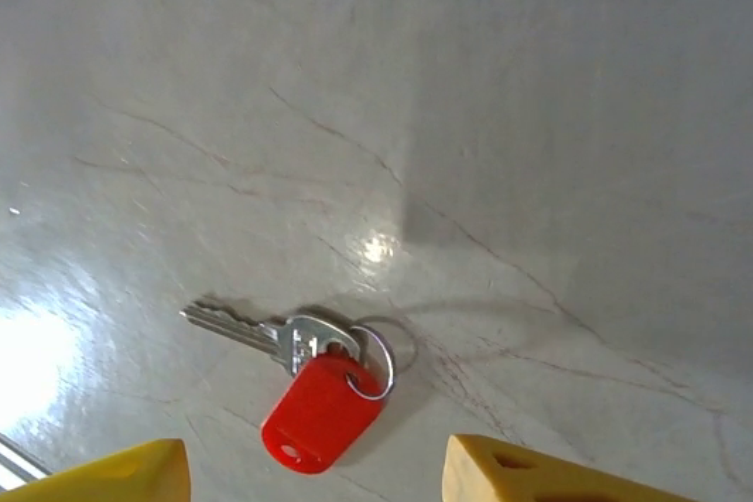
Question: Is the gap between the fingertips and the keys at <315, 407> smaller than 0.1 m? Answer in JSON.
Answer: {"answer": true}

